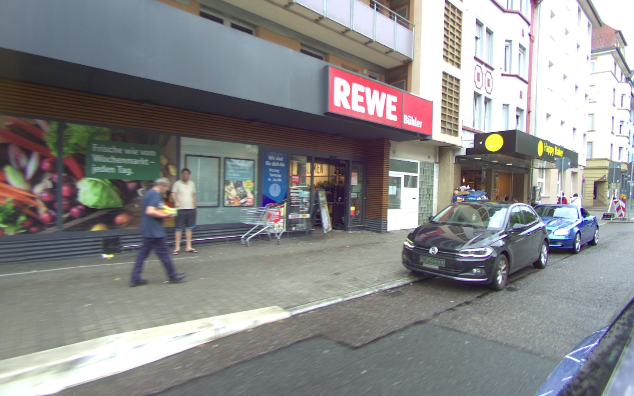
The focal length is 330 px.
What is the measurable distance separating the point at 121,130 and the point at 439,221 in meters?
6.88

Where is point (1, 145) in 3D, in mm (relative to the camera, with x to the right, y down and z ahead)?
(-5415, -814, 5708)

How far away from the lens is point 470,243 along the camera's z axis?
5.36 m

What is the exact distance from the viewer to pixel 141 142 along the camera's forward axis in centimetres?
717

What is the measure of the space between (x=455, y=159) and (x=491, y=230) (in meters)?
8.90

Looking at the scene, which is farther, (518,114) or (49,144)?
(518,114)

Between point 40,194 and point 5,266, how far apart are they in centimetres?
131

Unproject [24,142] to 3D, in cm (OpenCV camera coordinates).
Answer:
(-523, -91, 595)

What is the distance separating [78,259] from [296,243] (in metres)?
4.83

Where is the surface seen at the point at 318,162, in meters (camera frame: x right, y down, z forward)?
(0.21, -1.08, 11.43)

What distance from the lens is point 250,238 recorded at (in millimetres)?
8922

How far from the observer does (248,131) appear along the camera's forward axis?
8.77m

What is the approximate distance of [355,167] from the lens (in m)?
12.3

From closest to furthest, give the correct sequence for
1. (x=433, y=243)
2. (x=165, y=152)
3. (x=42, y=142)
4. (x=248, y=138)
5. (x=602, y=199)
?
(x=433, y=243) → (x=42, y=142) → (x=165, y=152) → (x=248, y=138) → (x=602, y=199)

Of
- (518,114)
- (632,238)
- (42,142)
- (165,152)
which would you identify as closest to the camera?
(42,142)

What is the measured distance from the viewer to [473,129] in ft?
48.7

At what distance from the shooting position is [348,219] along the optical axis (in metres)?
11.4

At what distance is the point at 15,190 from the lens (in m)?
5.91

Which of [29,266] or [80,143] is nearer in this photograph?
[29,266]

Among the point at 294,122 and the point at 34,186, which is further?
the point at 294,122

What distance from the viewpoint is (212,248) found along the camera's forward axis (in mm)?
7787

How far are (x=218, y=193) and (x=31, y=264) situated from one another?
3.81 metres

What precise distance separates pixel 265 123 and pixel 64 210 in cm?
497
